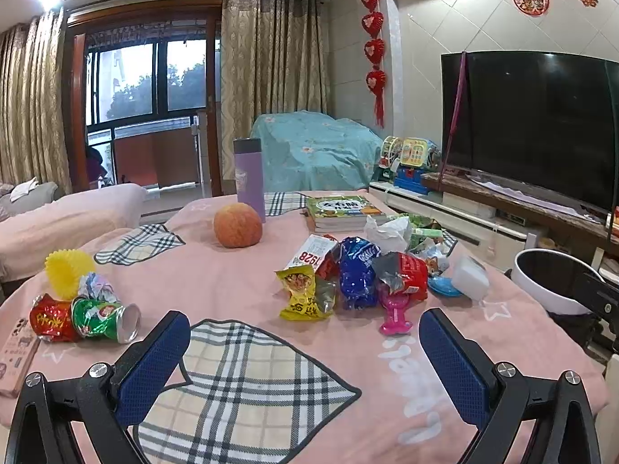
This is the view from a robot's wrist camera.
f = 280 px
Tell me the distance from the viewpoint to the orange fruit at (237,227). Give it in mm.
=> 496 mm
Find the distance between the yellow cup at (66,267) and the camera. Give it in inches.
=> 11.8 in
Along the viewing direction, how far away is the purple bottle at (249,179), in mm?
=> 588 mm
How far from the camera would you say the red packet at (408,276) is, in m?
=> 0.299 m
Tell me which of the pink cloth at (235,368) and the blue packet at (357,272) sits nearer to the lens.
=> The pink cloth
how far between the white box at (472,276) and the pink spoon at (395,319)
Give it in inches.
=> 4.6 in
